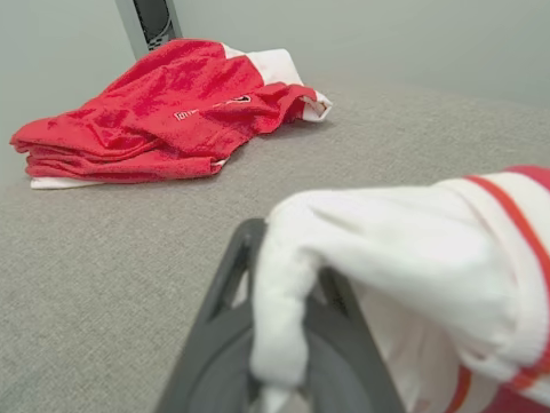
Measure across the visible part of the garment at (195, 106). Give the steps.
Real span ≈ 24.0 cm
Opposite edges: (35, 187), (290, 58)
Apparent span = sqrt((290 - 35)^2 + (187 - 58)^2) = 286 px
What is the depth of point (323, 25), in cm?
87.9
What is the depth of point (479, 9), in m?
0.69
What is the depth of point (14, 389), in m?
0.28
